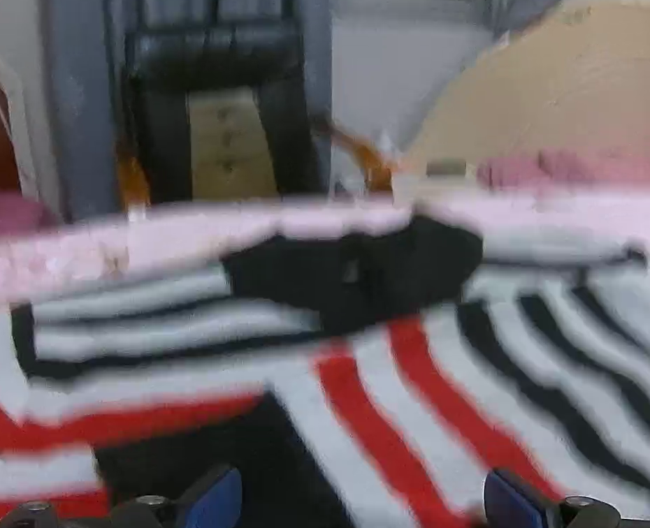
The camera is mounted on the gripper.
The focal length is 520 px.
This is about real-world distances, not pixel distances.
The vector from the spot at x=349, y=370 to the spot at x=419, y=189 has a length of 4 feet.
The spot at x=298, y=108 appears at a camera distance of 4 feet.
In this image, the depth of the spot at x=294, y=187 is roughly 4 feet.
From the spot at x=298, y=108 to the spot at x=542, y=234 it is 3 feet.
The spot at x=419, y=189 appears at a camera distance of 5 feet.
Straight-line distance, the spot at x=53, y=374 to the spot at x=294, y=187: 4 feet.
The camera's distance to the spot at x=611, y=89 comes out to 5 feet.
